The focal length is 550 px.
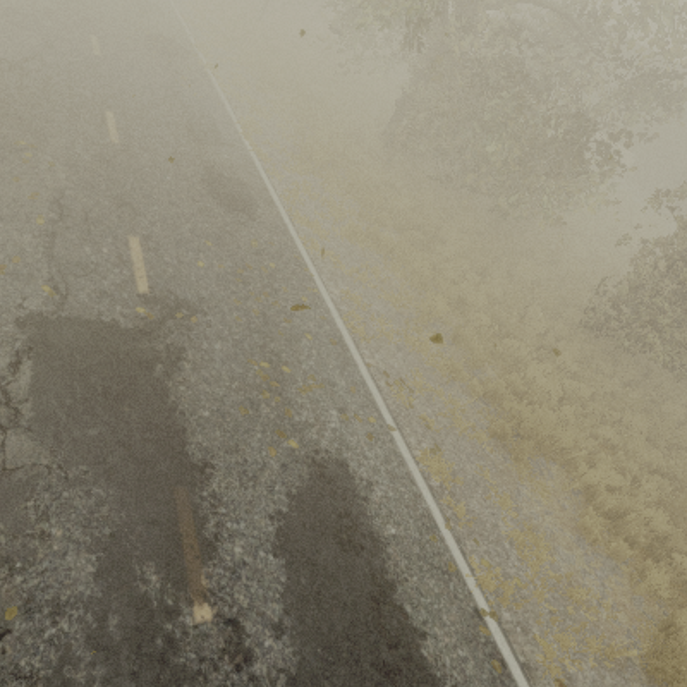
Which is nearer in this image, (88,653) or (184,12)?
(88,653)

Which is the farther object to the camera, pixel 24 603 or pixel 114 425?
pixel 114 425

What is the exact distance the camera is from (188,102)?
1486cm

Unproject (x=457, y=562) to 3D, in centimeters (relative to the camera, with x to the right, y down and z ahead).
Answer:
(143, 286, 721)

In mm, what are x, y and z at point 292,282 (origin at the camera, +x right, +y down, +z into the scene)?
(-1022, -1113, 10449)

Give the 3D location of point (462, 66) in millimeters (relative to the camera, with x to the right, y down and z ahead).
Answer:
(3173, -7718, 16854)

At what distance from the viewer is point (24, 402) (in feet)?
19.0

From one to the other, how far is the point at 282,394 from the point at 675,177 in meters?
28.8

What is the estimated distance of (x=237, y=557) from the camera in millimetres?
5626

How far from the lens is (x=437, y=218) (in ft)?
53.9

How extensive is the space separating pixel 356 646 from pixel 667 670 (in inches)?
176

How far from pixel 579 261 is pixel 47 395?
58.0 ft

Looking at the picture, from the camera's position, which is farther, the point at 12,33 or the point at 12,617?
the point at 12,33

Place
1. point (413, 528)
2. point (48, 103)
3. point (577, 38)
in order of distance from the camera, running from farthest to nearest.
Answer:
1. point (577, 38)
2. point (48, 103)
3. point (413, 528)

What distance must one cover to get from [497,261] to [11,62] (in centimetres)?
1356

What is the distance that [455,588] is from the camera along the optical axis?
686 cm

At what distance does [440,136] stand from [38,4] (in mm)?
12329

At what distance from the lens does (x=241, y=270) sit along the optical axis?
9.85 m

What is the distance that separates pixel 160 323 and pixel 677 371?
12.5 meters

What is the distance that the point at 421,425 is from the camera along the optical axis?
932cm

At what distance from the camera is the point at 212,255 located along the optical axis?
9.79m

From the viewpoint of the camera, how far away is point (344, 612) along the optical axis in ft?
19.0

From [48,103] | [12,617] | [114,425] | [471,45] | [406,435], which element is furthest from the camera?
[471,45]
